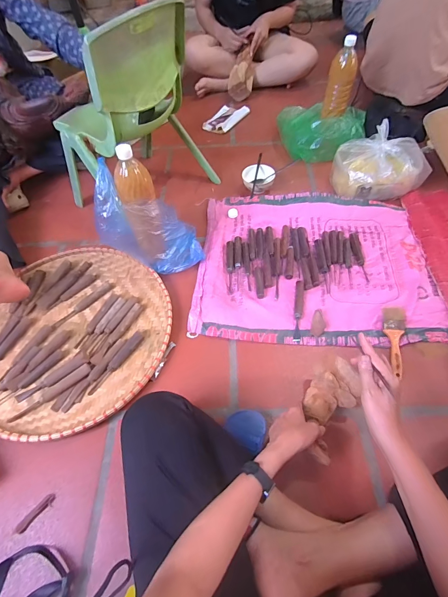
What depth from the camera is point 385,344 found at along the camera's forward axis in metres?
0.728

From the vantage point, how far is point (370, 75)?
3.936 ft

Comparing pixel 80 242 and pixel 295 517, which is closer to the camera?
pixel 295 517

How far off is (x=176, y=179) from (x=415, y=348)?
91.3 cm

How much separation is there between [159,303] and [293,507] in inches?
20.77

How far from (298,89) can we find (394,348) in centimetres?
132.9

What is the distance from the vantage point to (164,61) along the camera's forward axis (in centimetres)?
76.5

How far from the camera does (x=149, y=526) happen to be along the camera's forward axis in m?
0.442

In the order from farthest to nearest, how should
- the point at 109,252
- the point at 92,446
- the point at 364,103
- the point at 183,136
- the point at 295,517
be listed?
the point at 364,103
the point at 183,136
the point at 109,252
the point at 92,446
the point at 295,517

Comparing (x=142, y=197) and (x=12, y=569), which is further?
(x=142, y=197)

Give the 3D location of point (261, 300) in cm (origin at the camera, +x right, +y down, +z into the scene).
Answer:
(9.8, 0.5, 81.9)

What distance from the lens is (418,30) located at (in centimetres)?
101.4

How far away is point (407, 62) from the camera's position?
3.568 ft

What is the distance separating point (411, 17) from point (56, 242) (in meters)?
1.337

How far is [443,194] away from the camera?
99.9 cm

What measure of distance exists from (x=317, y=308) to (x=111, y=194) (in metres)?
0.557

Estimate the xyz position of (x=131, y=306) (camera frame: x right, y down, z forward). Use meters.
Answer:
(-0.233, 0.020, 0.794)

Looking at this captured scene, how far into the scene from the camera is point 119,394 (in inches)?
26.98

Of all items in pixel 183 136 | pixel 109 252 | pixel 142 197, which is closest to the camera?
pixel 142 197

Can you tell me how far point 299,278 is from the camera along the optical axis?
84.3 cm

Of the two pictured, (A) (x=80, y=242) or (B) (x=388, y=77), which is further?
(B) (x=388, y=77)

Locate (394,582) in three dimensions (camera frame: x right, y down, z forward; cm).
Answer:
(24.7, 41.1, 45.6)

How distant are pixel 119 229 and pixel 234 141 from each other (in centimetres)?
74.5
